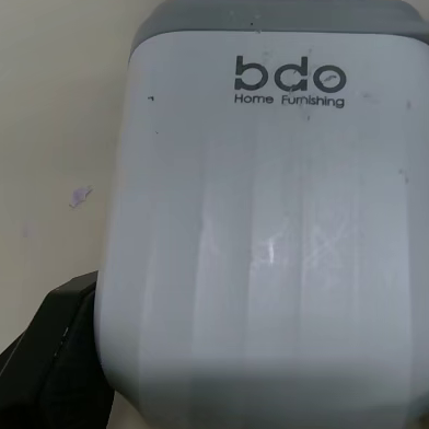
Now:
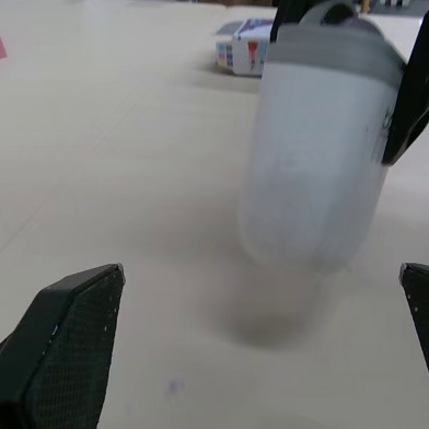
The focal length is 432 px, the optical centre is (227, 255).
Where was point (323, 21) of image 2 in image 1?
moved
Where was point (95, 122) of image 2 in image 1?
out of view
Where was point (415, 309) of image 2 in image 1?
on the gripper
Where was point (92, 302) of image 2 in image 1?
on the gripper
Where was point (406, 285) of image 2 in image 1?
on the gripper
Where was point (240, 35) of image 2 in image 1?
out of view
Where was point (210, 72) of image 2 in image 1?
out of view
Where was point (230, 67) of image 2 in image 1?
out of view
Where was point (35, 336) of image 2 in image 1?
on the gripper
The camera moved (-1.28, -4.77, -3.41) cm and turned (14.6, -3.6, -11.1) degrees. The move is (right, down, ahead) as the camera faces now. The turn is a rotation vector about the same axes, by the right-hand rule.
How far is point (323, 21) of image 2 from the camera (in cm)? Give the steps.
In image 1: it moved, so can't triangulate
Estimated depth: about 14.2 cm
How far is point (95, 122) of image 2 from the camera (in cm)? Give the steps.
In image 1: out of view, so can't triangulate
Estimated depth: about 35.4 cm
